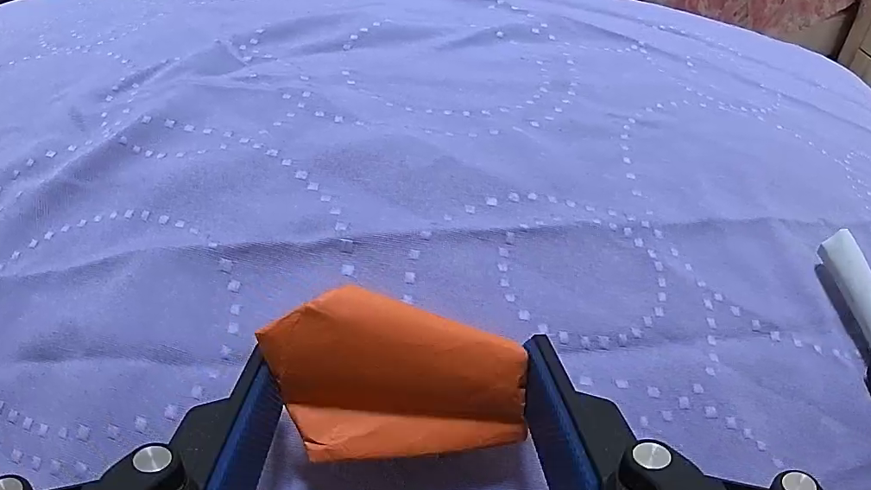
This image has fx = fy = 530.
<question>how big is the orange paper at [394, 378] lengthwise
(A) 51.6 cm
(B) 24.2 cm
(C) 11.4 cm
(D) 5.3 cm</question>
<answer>D</answer>
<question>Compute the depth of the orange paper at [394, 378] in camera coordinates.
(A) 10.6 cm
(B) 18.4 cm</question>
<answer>A</answer>
